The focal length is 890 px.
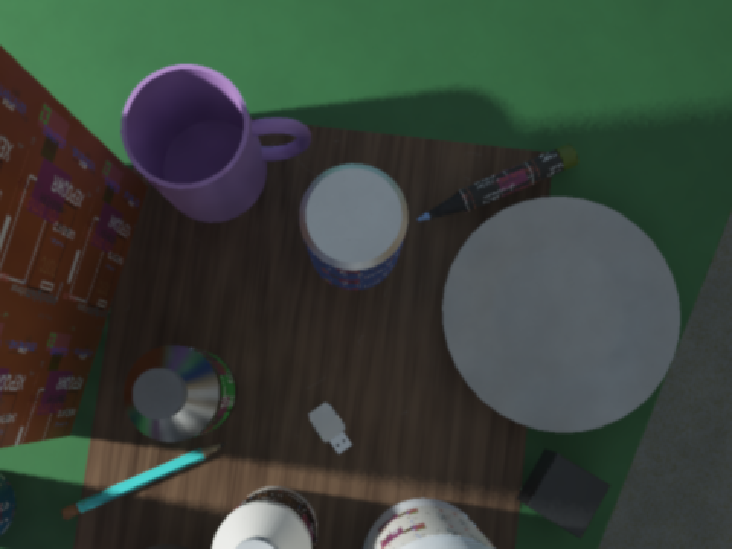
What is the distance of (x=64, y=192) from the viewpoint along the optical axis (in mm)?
501

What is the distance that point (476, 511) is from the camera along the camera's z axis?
2.080 ft

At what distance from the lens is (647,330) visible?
2.101ft

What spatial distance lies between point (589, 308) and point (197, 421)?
29.2 centimetres

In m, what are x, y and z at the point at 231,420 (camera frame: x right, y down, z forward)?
(-0.097, 0.105, 0.640)

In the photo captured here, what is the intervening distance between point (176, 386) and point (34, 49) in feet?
1.04

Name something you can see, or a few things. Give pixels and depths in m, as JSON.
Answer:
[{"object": "block", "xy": [563, 493], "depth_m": 0.596}, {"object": "plate", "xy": [561, 314], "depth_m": 0.648}, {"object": "can", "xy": [353, 224], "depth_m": 0.535}]

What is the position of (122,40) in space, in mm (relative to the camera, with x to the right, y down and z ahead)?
(-186, -179, 675)

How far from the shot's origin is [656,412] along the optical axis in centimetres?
134.2

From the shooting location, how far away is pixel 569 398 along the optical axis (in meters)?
0.63

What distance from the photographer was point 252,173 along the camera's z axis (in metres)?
0.60

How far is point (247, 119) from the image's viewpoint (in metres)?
0.55

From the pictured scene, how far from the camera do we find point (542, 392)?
2.086ft
